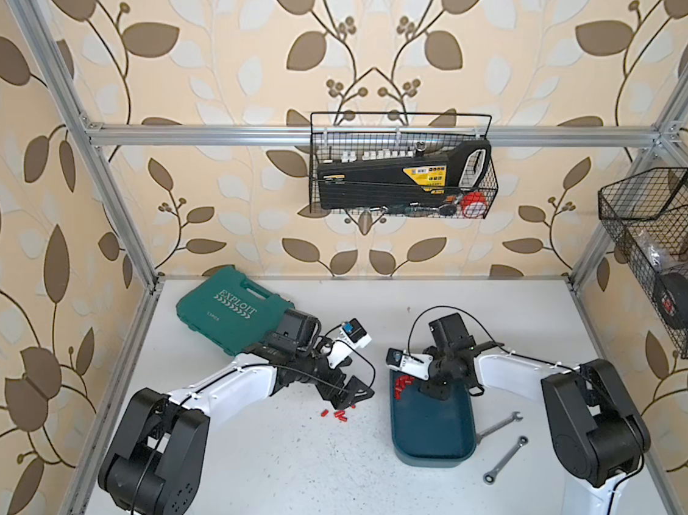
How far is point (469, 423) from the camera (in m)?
0.885
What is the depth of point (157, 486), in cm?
47.6
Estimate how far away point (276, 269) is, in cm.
125.2
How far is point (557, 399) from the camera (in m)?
0.535
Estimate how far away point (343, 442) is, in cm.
93.8
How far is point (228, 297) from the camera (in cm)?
111.9
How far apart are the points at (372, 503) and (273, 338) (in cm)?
38.1
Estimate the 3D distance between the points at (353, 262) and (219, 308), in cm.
38.3
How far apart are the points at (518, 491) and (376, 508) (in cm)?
27.9
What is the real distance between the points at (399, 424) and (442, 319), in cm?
25.7
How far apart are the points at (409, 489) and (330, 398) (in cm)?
25.4
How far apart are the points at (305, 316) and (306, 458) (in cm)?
33.8
